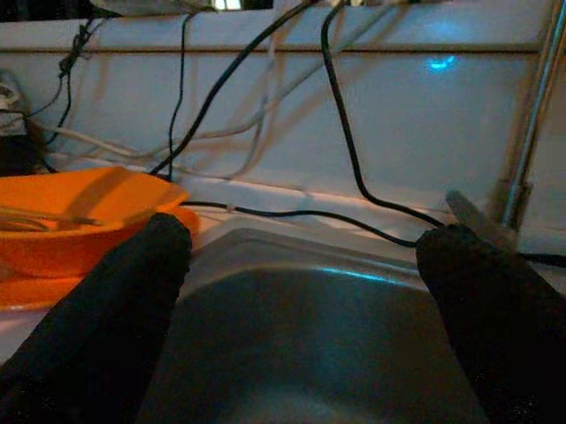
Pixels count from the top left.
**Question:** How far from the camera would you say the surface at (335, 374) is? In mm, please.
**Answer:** 342

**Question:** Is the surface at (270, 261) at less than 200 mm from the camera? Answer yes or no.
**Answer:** no

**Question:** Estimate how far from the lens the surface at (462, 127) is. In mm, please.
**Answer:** 336

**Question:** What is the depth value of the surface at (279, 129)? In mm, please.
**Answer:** 412

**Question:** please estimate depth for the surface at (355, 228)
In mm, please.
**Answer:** 402

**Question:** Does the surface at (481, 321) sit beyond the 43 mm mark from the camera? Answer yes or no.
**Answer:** yes

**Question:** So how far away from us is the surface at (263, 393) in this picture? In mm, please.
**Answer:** 343

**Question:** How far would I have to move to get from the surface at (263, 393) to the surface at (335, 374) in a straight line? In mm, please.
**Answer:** 73

